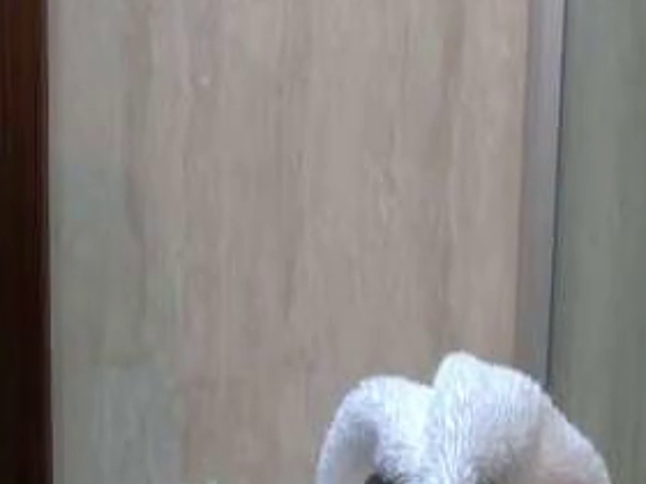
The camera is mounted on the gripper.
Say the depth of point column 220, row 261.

31.2 inches.

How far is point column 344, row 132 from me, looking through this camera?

30.8 inches.

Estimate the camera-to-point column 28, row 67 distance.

30.0 inches.

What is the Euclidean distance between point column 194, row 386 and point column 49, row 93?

10.4 inches.

